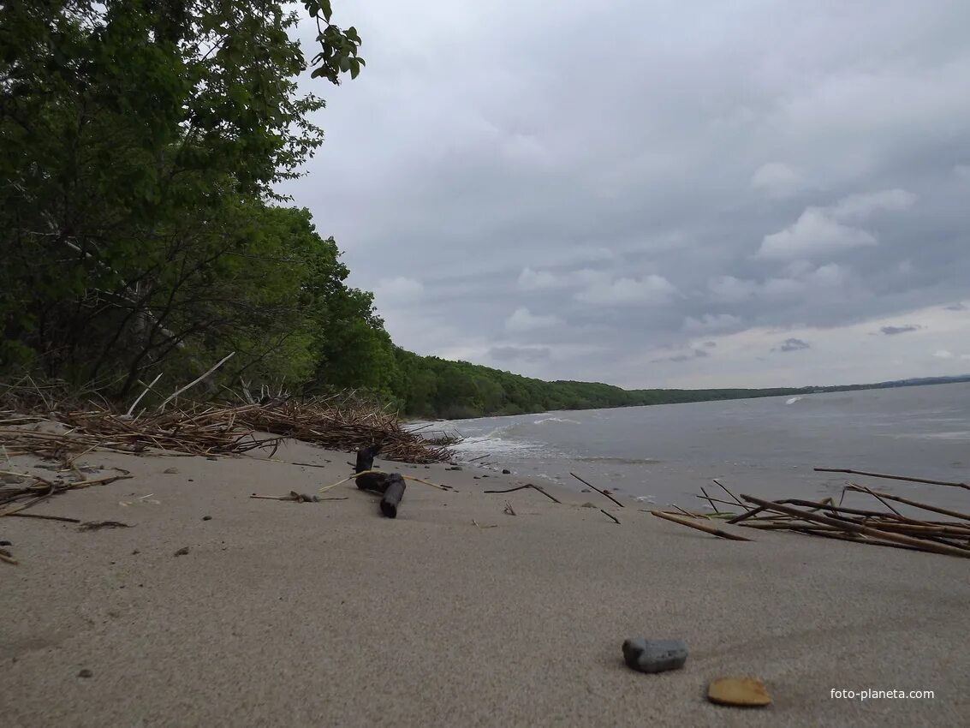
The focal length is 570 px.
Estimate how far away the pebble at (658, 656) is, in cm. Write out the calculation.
Opposite edges: (622, 654), (687, 656)
Physical size ≈ 13.3 cm
Size in pixels = √((687 - 622)² + (656 - 654)²) = 65 px
Distance from the camera = focal length × physical size / size in pixels = 570 × 13.3 / 65 = 116.6 cm
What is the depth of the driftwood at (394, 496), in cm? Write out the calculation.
Opposite edges: (399, 473), (385, 517)
Physical size ≈ 23.7 cm
Size in pixels = √((399 - 385)² + (517 - 473)²) = 46 px
Distance from the camera = focal length × physical size / size in pixels = 570 × 23.7 / 46 = 293.7 cm
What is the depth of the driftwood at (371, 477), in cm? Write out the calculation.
Opposite edges: (373, 444), (374, 493)
Physical size ≈ 30.4 cm
Size in pixels = √((374 - 373)² + (493 - 444)²) = 49 px
Distance from the camera = focal length × physical size / size in pixels = 570 × 30.4 / 49 = 353.6 cm
